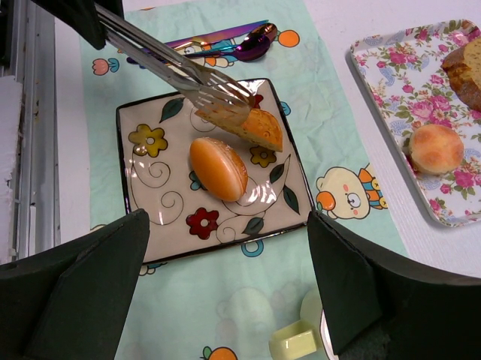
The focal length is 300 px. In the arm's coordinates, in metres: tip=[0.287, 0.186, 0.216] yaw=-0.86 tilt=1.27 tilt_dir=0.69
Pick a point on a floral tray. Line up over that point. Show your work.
Floral tray: at (398, 64)
Going straight down, the gripper lands at: (226, 264)
Offset right in the picture ≈ 0.251 m
Offset up in the picture ≈ 0.293 m
Picture right, in the arm's axes = (cos(yaw), sin(yaw)) = (cos(-0.86), sin(-0.86)) = (0.652, -0.758)
Picture up, in the arm's axes = (-sin(yaw), cos(yaw)) = (0.758, 0.652)
Move = offset right × picture right + offset up × picture up = 0.251 × (0.652, -0.758) + 0.293 × (0.758, 0.652) = (0.386, 0.001) m
Goal = tip + move = (0.287, 0.186) + (0.386, 0.001) = (0.673, 0.187) m
Distance to move = √(0.386² + 0.001²) = 0.386 m
Lined up to begin with (within 0.02 m)? 0.386 ≥ 0.02, so no
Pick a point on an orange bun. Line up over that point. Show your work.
Orange bun: at (218, 165)
Going straight down, the gripper lands at: (226, 264)
Offset right in the picture ≈ -0.011 m
Offset up in the picture ≈ 0.096 m
Picture right, in the arm's axes = (cos(yaw), sin(yaw)) = (cos(-0.86), sin(-0.86)) = (0.652, -0.758)
Picture up, in the arm's axes = (-sin(yaw), cos(yaw)) = (0.758, 0.652)
Move = offset right × picture right + offset up × picture up = -0.011 × (0.652, -0.758) + 0.096 × (0.758, 0.652) = (0.066, 0.071) m
Goal = tip + move = (0.287, 0.186) + (0.066, 0.071) = (0.353, 0.257) m
Distance to move = √(0.066² + 0.071²) = 0.097 m
Lined up to begin with (within 0.02 m)? 0.097 ≥ 0.02, so no
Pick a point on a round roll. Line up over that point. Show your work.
Round roll: at (437, 148)
Going straight down, the gripper lands at: (226, 264)
Offset right in the picture ≈ 0.250 m
Offset up in the picture ≈ 0.134 m
Picture right, in the arm's axes = (cos(yaw), sin(yaw)) = (cos(-0.86), sin(-0.86)) = (0.652, -0.758)
Picture up, in the arm's axes = (-sin(yaw), cos(yaw)) = (0.758, 0.652)
Move = offset right × picture right + offset up × picture up = 0.250 × (0.652, -0.758) + 0.134 × (0.758, 0.652) = (0.265, -0.102) m
Goal = tip + move = (0.287, 0.186) + (0.265, -0.102) = (0.552, 0.084) m
Distance to move = √(0.265² + (-0.102)²) = 0.284 m
Lined up to begin with (within 0.02 m)? 0.284 ≥ 0.02, so no
